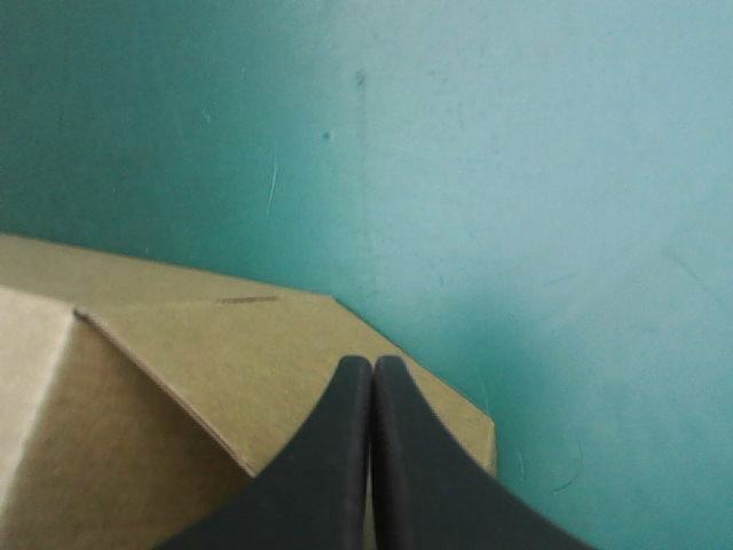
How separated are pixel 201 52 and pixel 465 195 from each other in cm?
18.3

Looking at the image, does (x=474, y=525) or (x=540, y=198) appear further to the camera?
(x=540, y=198)

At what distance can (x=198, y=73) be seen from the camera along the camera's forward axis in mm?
342

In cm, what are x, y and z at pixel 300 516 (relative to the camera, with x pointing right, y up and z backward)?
(-0.7, -3.1, -6.5)

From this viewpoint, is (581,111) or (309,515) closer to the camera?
(309,515)

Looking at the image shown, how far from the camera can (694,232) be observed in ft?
0.89

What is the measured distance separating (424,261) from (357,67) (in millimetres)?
118

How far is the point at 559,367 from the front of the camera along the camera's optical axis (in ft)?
0.91

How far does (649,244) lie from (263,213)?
20.1 centimetres

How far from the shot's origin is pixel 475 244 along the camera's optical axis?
29.3 centimetres

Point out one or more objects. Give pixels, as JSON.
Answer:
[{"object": "brown panel", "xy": [242, 356]}]

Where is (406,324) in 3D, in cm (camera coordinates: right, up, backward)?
(2.1, -4.0, -29.6)

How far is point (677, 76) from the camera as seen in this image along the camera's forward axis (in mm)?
283

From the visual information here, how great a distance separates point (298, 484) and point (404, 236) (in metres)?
0.23

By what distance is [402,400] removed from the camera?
3.84 inches

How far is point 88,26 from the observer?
0.36m

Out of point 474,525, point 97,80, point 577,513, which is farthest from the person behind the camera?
point 97,80

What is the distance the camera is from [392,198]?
30.6cm
